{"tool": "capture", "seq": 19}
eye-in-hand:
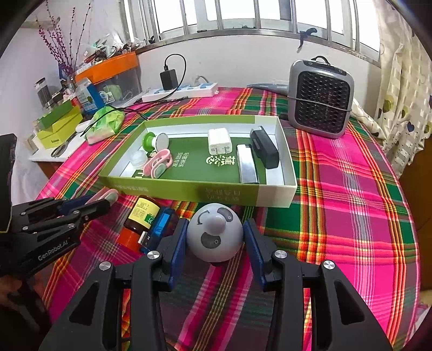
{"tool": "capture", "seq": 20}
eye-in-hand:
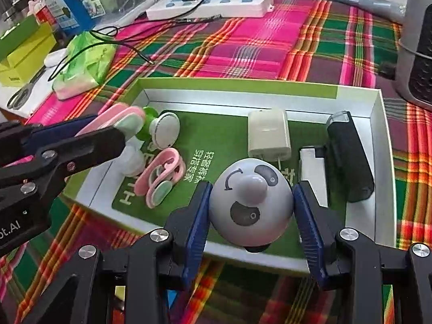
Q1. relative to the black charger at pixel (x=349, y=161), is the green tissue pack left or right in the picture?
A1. left

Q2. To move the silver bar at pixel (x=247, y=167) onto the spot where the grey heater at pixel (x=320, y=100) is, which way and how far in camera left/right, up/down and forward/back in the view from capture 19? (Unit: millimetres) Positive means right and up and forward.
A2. (130, 114, 5)

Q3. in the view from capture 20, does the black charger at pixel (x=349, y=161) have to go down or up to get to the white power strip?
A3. up

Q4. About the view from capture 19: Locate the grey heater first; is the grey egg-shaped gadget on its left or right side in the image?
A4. left

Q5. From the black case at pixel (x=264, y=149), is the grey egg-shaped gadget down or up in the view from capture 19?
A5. down

